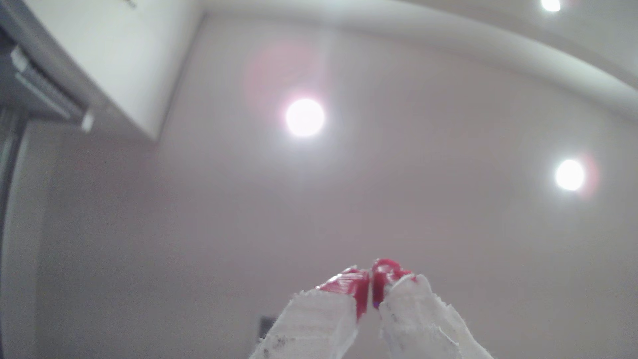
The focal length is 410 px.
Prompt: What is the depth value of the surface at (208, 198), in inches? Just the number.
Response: 38.6

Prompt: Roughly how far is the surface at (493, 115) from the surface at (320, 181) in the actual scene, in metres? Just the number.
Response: 0.520

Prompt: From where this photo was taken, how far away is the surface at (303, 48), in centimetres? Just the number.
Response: 105.5

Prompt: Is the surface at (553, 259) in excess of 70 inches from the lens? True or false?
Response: false

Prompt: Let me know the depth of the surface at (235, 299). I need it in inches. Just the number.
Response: 37.3

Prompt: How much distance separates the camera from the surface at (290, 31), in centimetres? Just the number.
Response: 106.0

